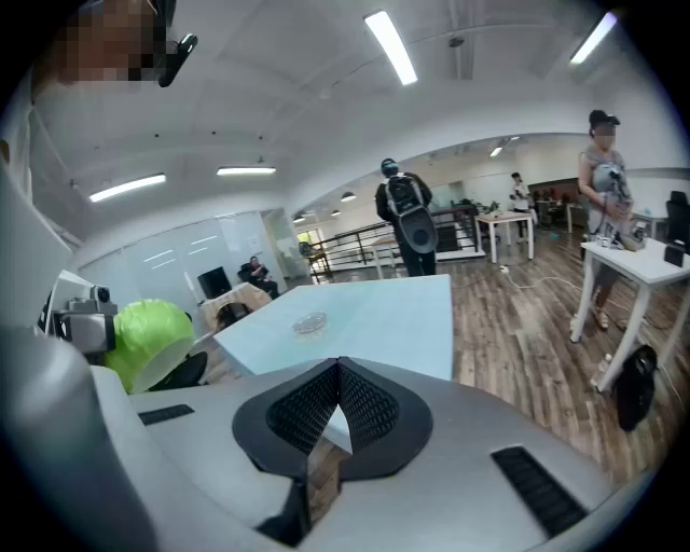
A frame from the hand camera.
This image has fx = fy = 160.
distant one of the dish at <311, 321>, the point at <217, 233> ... the point at <217, 233>
